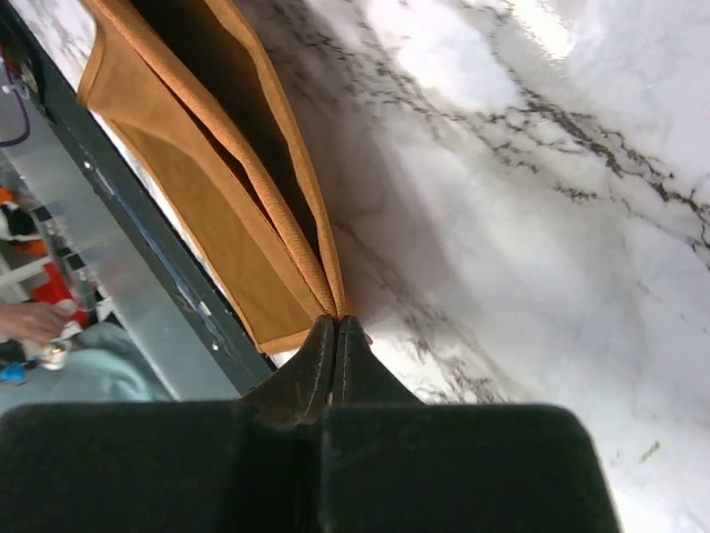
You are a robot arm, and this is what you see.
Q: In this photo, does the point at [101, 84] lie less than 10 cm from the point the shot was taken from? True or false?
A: false
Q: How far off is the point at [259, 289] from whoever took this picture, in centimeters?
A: 30.4 cm
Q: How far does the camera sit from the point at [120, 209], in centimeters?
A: 46.5 cm
